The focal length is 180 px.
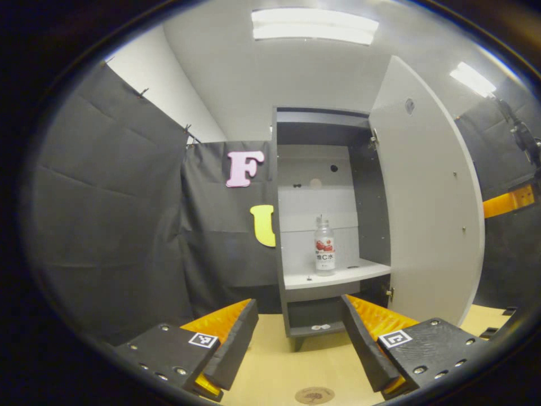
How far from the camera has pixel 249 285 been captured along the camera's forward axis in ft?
3.375

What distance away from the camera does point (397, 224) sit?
45.4cm

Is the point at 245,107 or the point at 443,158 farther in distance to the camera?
the point at 245,107

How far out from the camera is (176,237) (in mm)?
1062

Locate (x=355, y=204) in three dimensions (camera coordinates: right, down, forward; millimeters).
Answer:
(409, 7, 798)

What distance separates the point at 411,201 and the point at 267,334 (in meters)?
0.810

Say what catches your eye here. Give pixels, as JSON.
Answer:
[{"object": "bench", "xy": [277, 366]}]

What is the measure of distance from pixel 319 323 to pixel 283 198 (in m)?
0.608

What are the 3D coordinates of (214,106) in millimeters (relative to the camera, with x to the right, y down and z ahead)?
(-1049, -1887, 2624)

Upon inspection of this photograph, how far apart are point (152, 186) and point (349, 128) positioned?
111.5 centimetres

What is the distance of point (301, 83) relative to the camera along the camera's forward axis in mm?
2048

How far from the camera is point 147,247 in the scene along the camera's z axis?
79.7 cm

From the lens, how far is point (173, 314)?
0.738 meters

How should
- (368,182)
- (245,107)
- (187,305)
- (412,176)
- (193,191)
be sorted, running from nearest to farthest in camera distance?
(412,176) → (368,182) → (187,305) → (193,191) → (245,107)

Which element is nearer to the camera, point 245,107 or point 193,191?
point 193,191

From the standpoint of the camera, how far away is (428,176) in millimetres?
312

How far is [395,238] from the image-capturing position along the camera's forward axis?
1.517 feet

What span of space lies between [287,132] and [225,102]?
8.487 feet
